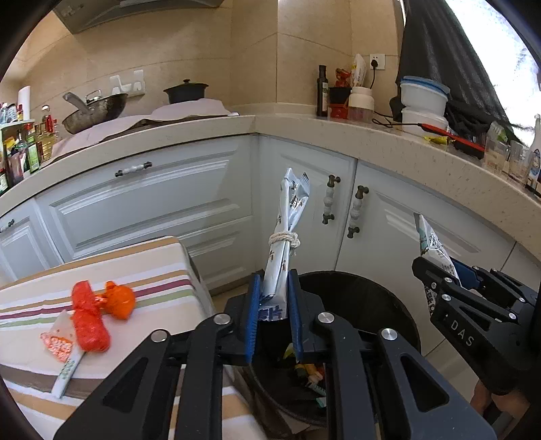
Q: Please report the distance between the lens and the surface at (347, 217).
A: 443 millimeters
Q: Please report the distance between the lens and the surface at (151, 279).
A: 250 millimeters
Q: Please report the distance between the lens and the surface at (301, 334).
A: 72 millimeters
Q: Please report the distance between the lens and the surface at (334, 195).
A: 451 millimeters
Q: Please report the distance between the lens and the surface at (192, 257).
A: 747 millimeters
Q: Please report the distance between the lens and the surface at (137, 148).
A: 454 millimeters
Q: What is the distance between the camera and the surface at (384, 272)?
A: 384 millimeters
Q: For the log: distance between the surface at (192, 257) and the surface at (384, 272)?
A: 654 millimeters
